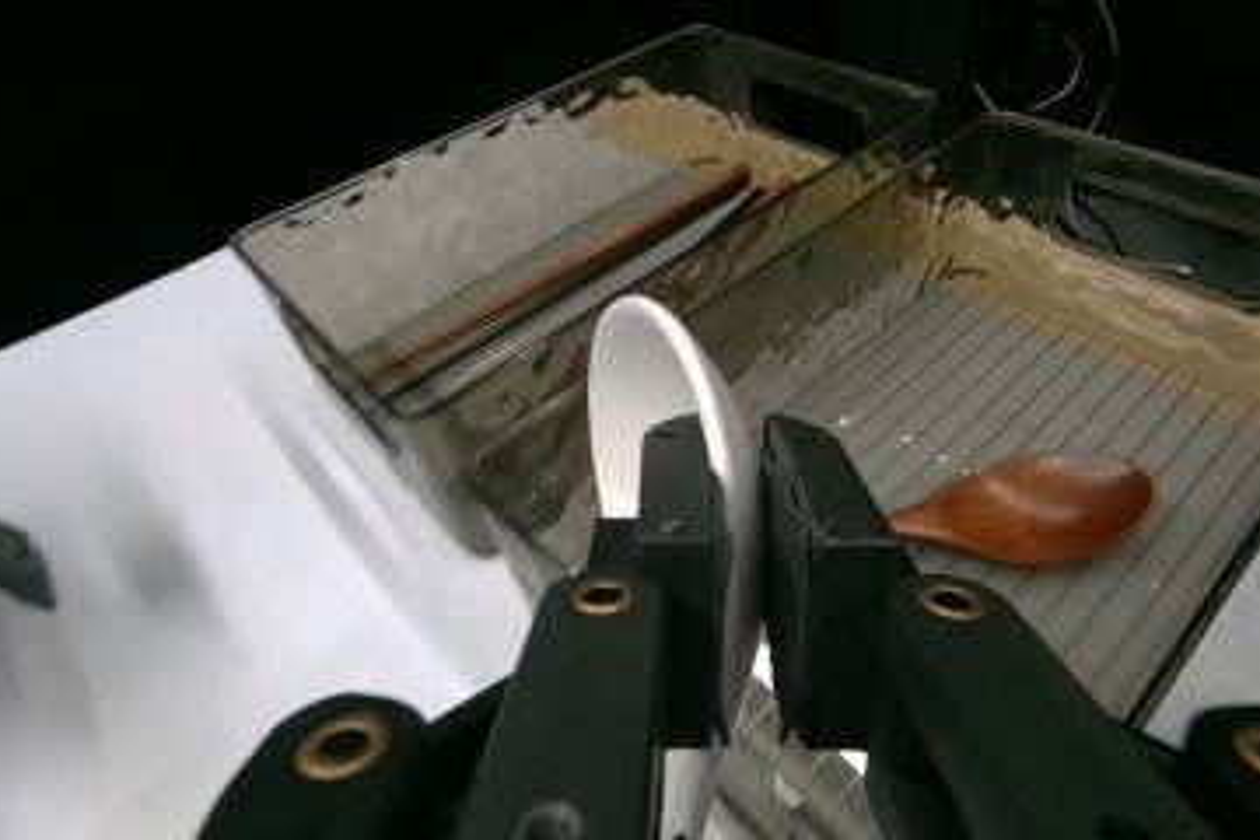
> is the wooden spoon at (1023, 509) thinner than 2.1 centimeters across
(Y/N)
N
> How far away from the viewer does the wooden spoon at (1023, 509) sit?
About 239 millimeters
